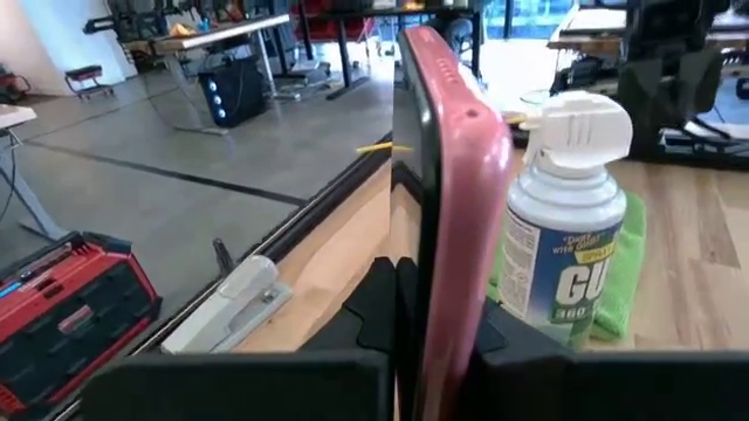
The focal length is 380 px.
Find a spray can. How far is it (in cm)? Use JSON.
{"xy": [565, 194], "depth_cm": 20.4}
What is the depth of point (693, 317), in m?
0.324
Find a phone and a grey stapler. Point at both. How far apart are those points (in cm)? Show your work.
Phone: pixel (451, 133), depth ≈ 5.2 cm
Grey stapler: pixel (251, 294), depth ≈ 36.3 cm
Gap across the image ≈ 15.8 cm
Depth gap = 36.3 - 5.2 = 31.1 cm
Total distance = √(gap across the image² + depth gap²) = √(15.8² + 31.1²) = 34.9 cm
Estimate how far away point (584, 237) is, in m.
0.205
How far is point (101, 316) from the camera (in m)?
1.328
